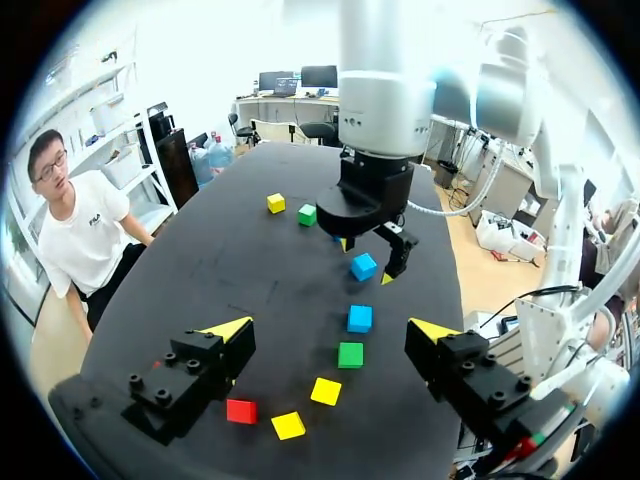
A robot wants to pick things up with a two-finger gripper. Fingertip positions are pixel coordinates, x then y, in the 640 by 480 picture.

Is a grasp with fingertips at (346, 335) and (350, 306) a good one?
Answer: Yes

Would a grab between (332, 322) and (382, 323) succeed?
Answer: Yes

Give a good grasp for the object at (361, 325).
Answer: [[339, 320], [375, 323]]

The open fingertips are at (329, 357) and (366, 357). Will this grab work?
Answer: Yes

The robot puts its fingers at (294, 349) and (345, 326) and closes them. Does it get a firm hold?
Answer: No

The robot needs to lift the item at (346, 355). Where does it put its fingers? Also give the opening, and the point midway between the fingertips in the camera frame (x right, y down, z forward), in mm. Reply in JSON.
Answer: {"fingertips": [[329, 357], [367, 357]], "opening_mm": 52, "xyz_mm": [26, 154, 255]}

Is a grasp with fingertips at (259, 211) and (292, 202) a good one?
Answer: Yes

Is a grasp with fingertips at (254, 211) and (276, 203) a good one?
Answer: No

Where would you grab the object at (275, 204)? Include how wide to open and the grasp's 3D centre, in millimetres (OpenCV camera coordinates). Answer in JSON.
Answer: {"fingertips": [[265, 210], [286, 202]], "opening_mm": 54, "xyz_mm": [-122, -86, 466]}

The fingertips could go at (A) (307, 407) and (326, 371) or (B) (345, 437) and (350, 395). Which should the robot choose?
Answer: A

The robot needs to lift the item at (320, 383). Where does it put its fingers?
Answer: [[305, 386], [344, 397]]

